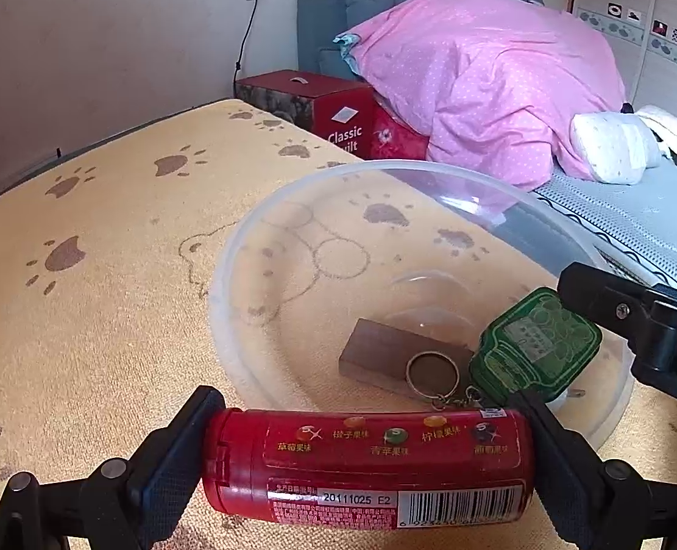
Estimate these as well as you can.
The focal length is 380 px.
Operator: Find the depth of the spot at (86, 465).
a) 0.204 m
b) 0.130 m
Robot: b
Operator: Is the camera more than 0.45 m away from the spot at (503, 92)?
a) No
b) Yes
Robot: b
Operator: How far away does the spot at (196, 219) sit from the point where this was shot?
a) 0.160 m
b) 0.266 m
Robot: b
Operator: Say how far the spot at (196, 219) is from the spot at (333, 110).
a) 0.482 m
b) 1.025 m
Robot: b
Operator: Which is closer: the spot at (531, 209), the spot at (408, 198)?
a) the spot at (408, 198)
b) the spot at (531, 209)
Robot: b
